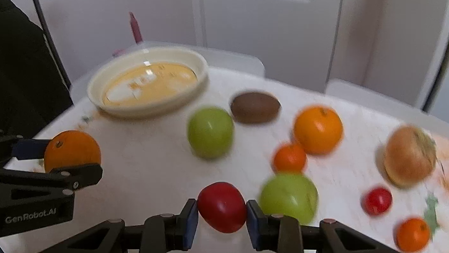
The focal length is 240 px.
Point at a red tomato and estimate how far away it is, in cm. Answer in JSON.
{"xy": [222, 206], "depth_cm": 13.1}
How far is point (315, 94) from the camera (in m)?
0.353
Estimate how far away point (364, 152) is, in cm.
26.8
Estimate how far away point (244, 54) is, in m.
1.330
